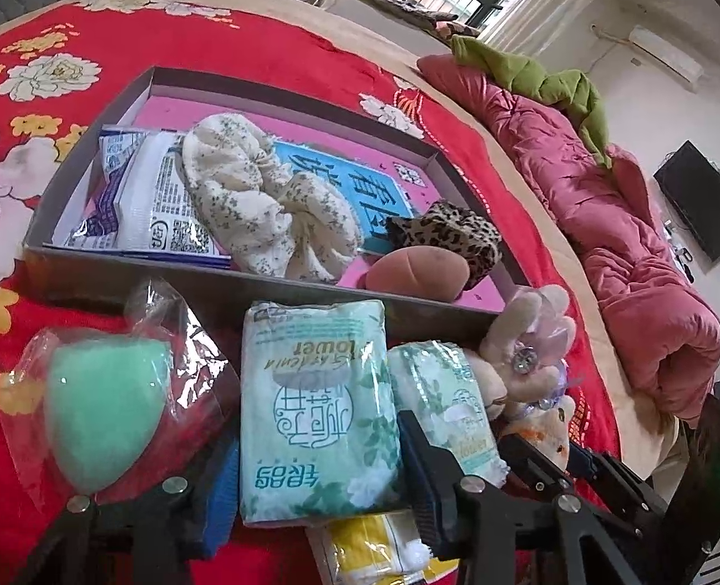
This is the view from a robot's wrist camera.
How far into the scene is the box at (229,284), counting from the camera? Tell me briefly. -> Looks like 4.5 inches.
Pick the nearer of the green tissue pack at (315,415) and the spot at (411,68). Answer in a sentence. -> The nearer one is the green tissue pack at (315,415).
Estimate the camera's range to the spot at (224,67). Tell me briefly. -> 11.6 inches or so.
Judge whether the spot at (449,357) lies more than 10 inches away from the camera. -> Nope
